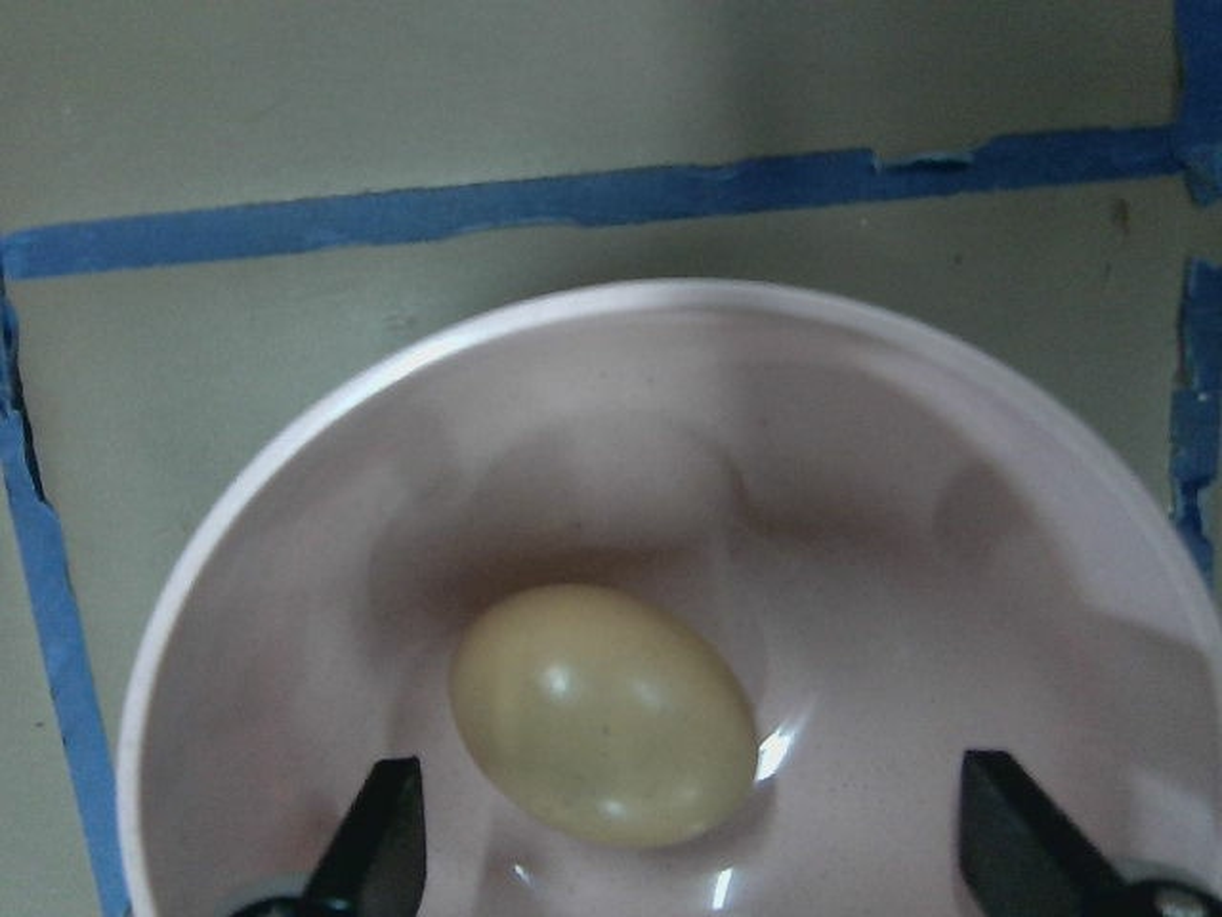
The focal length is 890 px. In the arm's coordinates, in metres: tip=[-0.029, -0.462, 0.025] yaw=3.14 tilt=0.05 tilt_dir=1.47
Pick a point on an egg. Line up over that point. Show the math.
Egg: pixel (596, 707)
Where the gripper would land: (684, 779)
Offset right in the picture ≈ -0.015 m
Offset up in the picture ≈ 0.017 m
Picture right, in the arm's axes = (cos(yaw), sin(yaw)) = (cos(3.14), sin(3.14)) = (-1.000, 0.002)
Picture up, in the arm's axes = (-sin(yaw), cos(yaw)) = (-0.002, -1.000)
Move = offset right · picture right + offset up · picture up = -0.015 · (-1.000, 0.002) + 0.017 · (-0.002, -1.000) = (0.015, -0.017) m
Goal = tip + move = (-0.029, -0.462) + (0.015, -0.017) = (-0.014, -0.479) m
Distance to move = √(0.015² + (-0.017)²) = 0.023 m
Lined up already (within 0.02 m)? 0.023 ≥ 0.02, so no
